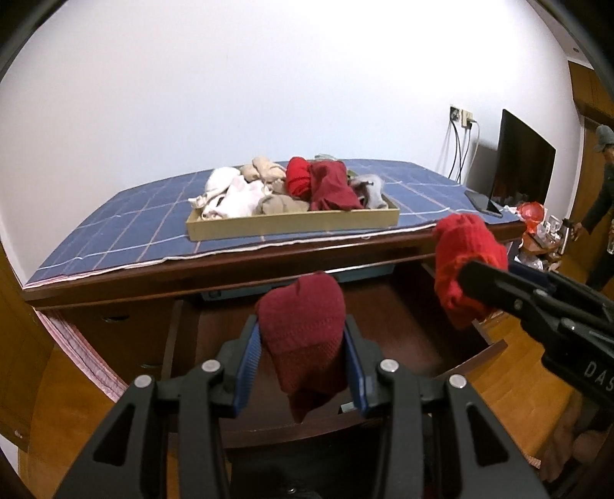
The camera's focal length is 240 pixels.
Work out how far pixel [317, 370] is from pixel [421, 80]. [cm]
Approximately 100.9 centimetres.
i need the depth for pixel [221, 268]
[cm]
The camera is 26.0 centimetres from pixel [221, 268].
So which is further, pixel [317, 370] or pixel [202, 147]?
The farther one is pixel [202, 147].
Measure how much further back pixel [421, 80] is relative to pixel [219, 391]. [cm]
Depth difference is 54.2 centimetres.
Give me the depth of pixel [212, 131]. [cm]
About 61.1 centimetres.
